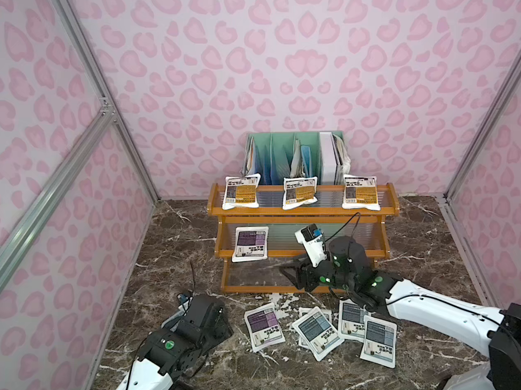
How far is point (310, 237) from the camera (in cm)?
69.5
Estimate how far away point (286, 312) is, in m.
0.933
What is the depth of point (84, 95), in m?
0.854
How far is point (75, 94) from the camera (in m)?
0.829
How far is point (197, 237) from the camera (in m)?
1.123
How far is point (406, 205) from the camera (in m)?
1.209
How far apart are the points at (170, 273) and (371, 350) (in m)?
0.664
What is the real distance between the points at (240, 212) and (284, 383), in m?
0.461
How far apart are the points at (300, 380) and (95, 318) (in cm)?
62.5
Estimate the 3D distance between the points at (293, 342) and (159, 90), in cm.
85.3
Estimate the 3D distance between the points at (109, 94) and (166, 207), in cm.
43.8
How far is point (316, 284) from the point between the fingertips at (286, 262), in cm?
10.4
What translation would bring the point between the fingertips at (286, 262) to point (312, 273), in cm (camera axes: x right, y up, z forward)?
6.0, -1.3, -8.5
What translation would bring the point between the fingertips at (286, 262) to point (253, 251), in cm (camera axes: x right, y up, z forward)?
-9.4, 2.2, 7.8
